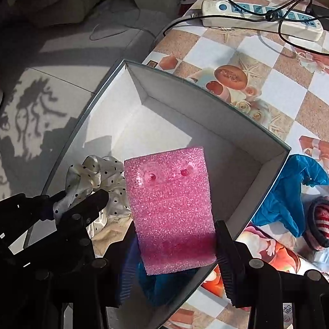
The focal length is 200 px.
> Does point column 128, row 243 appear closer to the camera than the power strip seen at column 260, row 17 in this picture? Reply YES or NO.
YES
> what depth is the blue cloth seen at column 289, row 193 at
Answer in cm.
Roughly 20.5 centimetres.
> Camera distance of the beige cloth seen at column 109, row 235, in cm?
I'd say 23.3 centimetres.
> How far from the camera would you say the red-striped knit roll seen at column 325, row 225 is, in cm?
16.4 centimetres or so.
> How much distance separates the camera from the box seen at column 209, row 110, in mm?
210 millimetres.
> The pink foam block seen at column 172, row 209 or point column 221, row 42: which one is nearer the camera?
The pink foam block seen at column 172, row 209, it seems.
